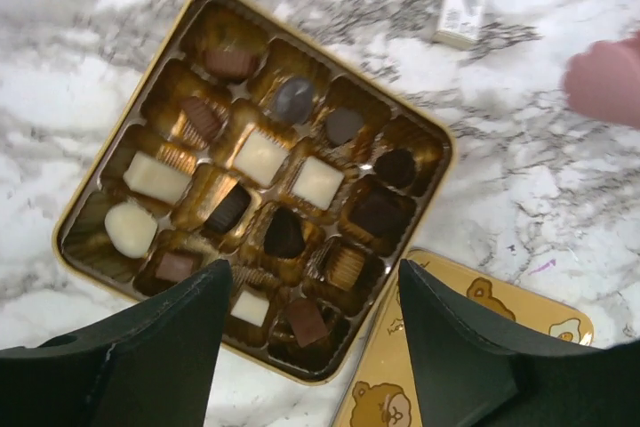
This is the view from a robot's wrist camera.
[request] Is the gold tin at (220, 26)'s pixel x-coordinate less than half the image width?
[reply] yes
[request] Counting pixel columns from the left edge, does the gold tin at (220, 26) come after the middle column?
[reply] no
